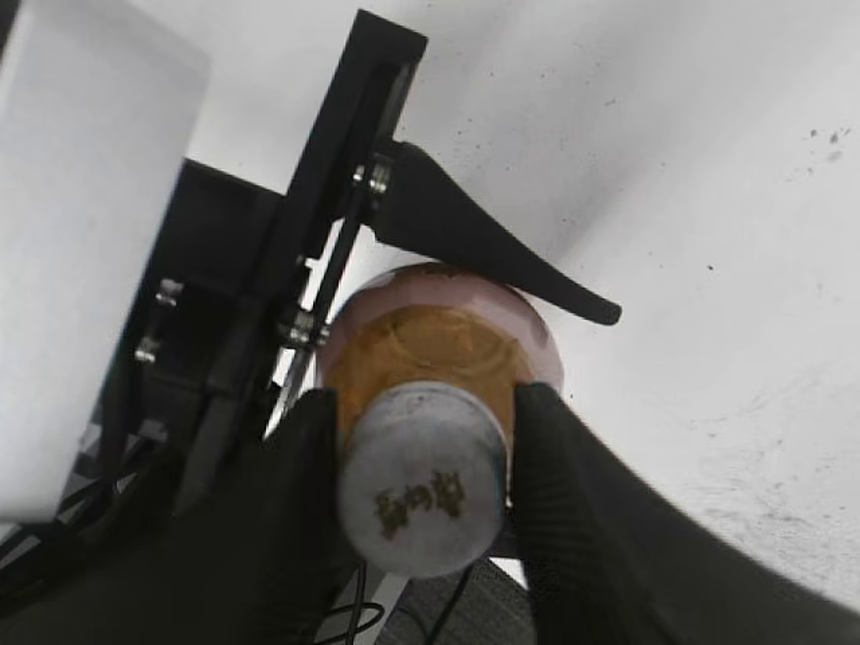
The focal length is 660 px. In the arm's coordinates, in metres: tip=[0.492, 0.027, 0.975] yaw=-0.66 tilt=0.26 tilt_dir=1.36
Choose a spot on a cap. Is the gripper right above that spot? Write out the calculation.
Cap: pixel (423, 496)
Spot straight below the gripper: (427, 435)
Error right in the picture ≈ 0.001 m
Error up in the picture ≈ -0.003 m
Picture right, in the arm's axes = (cos(yaw), sin(yaw)) = (cos(-0.66), sin(-0.66)) = (0.790, -0.613)
Picture up, in the arm's axes = (-sin(yaw), cos(yaw)) = (0.613, 0.790)
Move = error right × picture right + error up × picture up = 0.001 × (0.790, -0.613) + (-0.003) × (0.613, 0.790) = (-0.001, -0.003) m
New position = tip + move = (0.492, 0.027) + (-0.001, -0.003) = (0.491, 0.024) m
Distance to move = √((-0.001)² + (-0.003)²) = 0.003 m
Lined up (within 0.02 m)? 0.003 < 0.02, so yes
